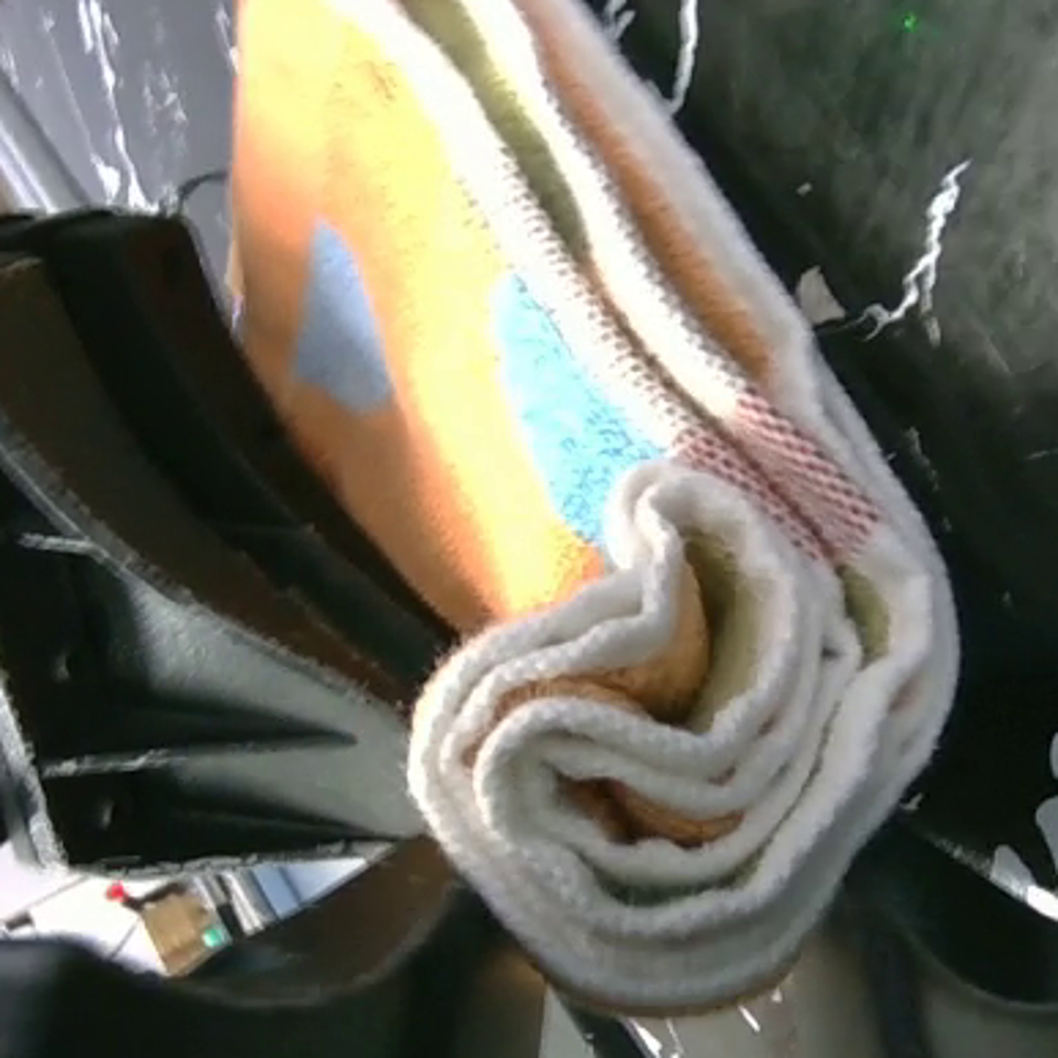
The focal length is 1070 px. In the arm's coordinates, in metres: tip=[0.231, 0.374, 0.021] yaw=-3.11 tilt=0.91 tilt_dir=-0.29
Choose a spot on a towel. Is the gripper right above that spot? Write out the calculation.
Towel: at (520, 334)
Going straight down, the gripper lands at: (745, 709)
Error right in the image ≈ -0.008 m
Error up in the image ≈ 0.060 m
Image right, in the arm's axes = (cos(yaw), sin(yaw)) = (cos(-3.11), sin(-3.11)) = (-1.000, -0.032)
Image up, in the arm's axes = (-sin(yaw), cos(yaw)) = (0.032, -1.000)
Move = error right × image right + error up × image up = -0.008 × (-1.000, -0.032) + 0.060 × (0.032, -1.000) = (0.010, -0.060) m
Target = tip + move = (0.231, 0.374) + (0.010, -0.060) = (0.241, 0.314) m
Length of the move = √(0.010² + (-0.060)²) = 0.061 m
Lined up (within 0.02 m)? 0.061 ≥ 0.02, so no
